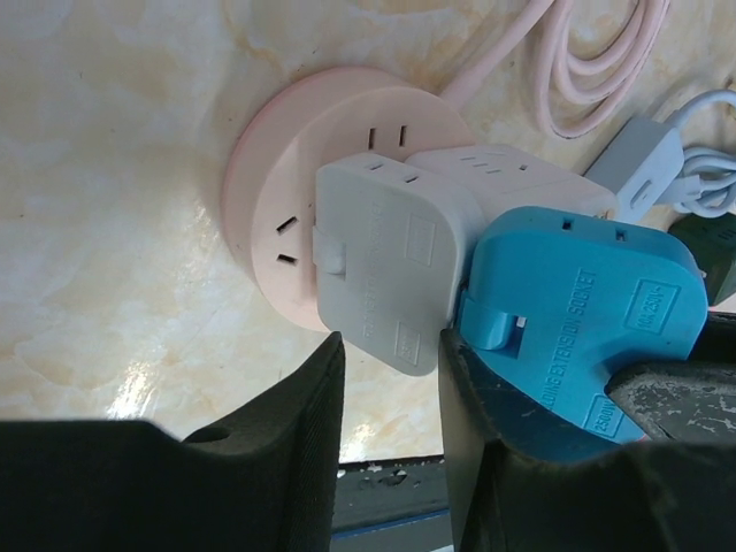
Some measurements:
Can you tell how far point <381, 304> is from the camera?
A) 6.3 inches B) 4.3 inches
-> A
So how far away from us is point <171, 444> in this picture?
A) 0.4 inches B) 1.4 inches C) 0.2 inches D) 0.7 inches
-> B
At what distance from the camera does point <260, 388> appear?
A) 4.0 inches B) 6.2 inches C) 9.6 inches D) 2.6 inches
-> C
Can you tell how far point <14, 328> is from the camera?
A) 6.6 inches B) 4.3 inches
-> A
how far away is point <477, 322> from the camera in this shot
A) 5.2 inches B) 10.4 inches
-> A
